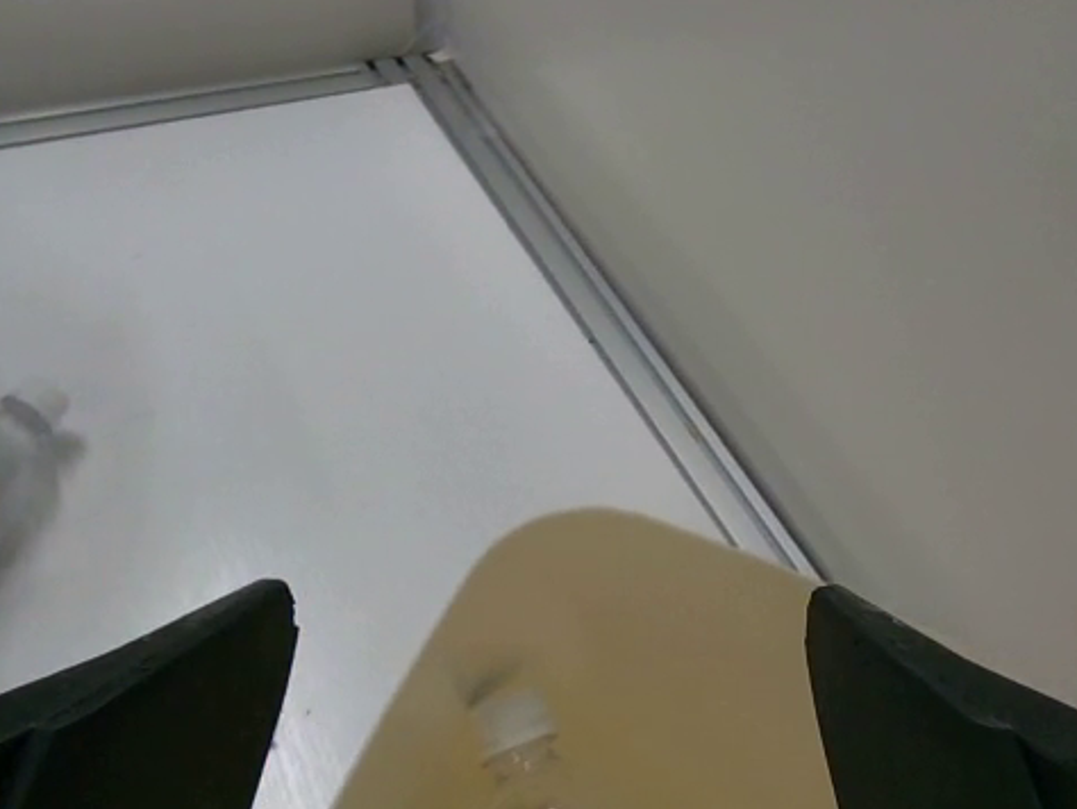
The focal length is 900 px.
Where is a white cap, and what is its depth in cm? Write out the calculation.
Location: (512, 721)
Opposite edges: (480, 731), (546, 707)
Apparent size = √((546 − 480)² + (731 − 707)²) = 70 px
Physical size ≈ 2.7 cm
Distance from the camera = focal length × physical size / apparent size = 900 × 2.7 / 70 = 34.7 cm
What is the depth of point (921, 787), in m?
0.099
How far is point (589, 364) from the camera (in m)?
0.676
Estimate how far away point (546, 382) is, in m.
0.660
